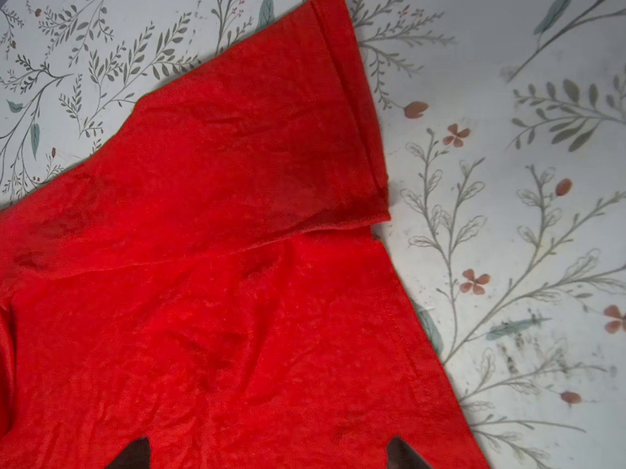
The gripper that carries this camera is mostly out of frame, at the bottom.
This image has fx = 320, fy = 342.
(1) The red cloth seen at (x=182, y=303) — how far ahead of the fingertips along the approach axis? Answer in centimeters. Digits only.
Solution: 15.5
(2) Is the red cloth seen at (x=182, y=303) located on the left relative to the gripper in this image?
Solution: Yes
